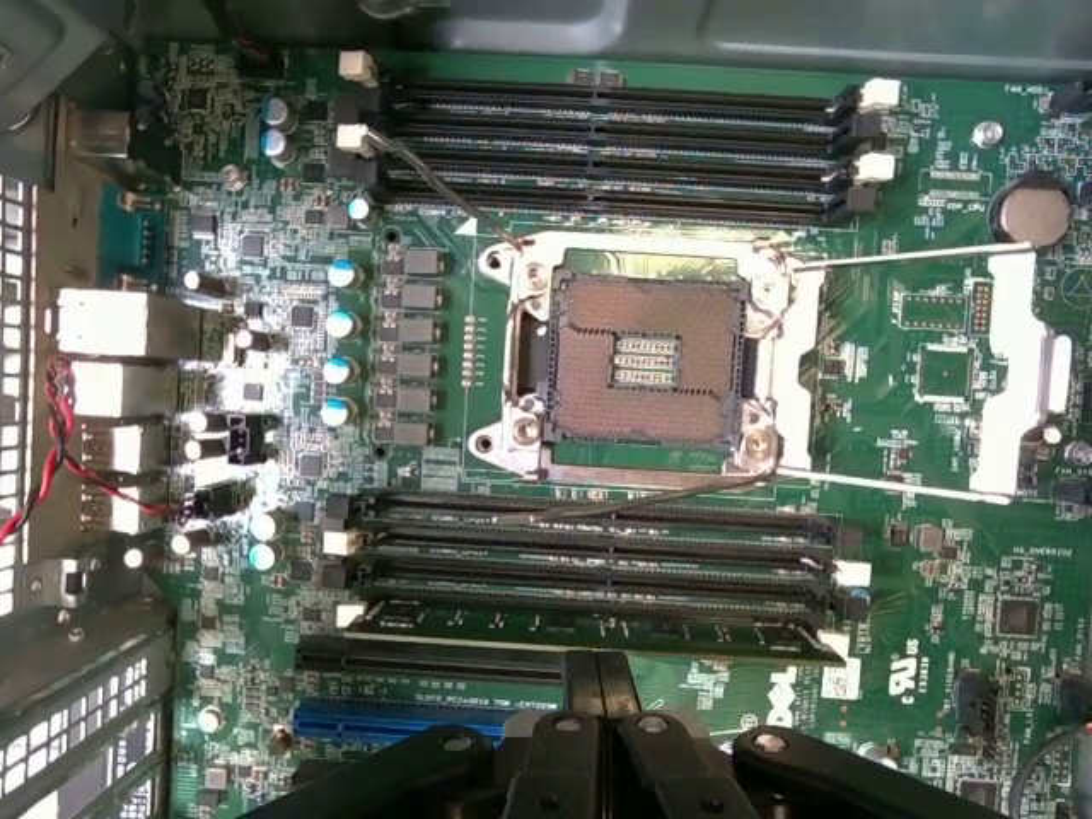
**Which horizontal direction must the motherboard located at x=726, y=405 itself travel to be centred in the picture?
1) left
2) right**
1

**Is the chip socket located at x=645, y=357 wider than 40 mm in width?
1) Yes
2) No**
1

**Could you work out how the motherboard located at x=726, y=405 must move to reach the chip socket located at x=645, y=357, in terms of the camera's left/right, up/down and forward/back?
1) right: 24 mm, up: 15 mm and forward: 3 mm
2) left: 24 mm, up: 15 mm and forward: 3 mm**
2

